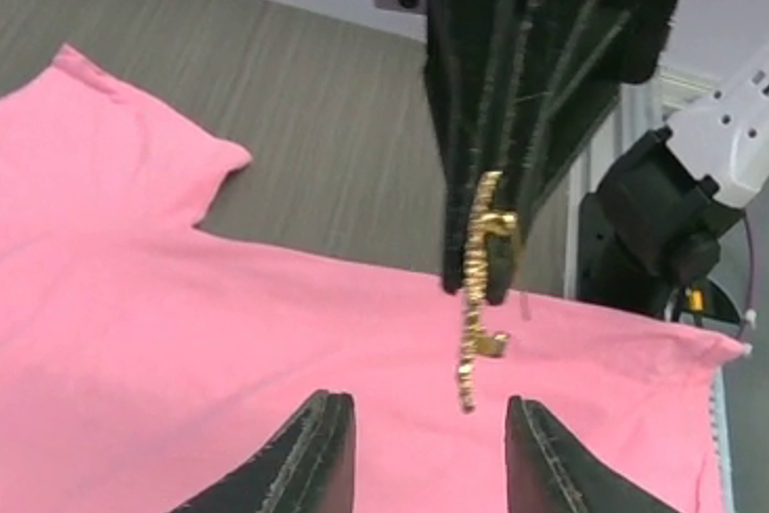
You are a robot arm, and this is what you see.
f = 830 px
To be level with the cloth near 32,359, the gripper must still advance 22.0 centimeters.
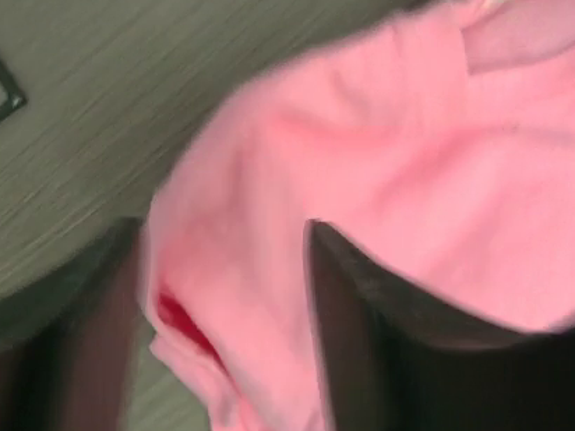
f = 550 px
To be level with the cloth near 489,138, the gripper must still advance 10.1 centimeters.
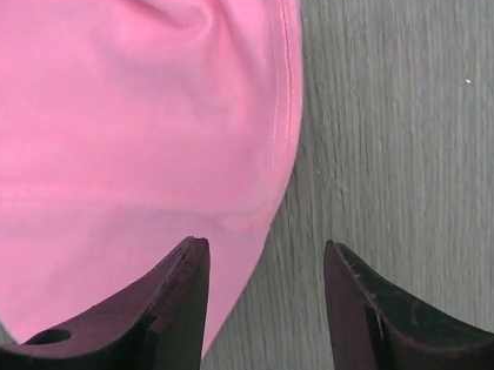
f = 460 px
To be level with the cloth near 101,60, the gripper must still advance 9.2 centimeters.
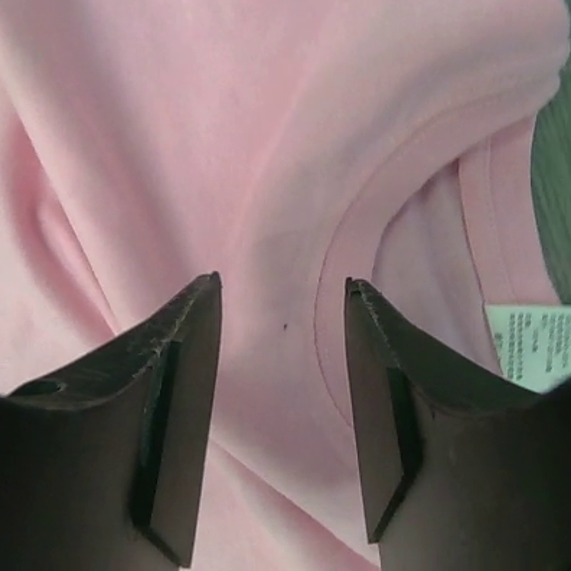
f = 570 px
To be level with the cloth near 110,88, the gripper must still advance 7.3 centimeters.
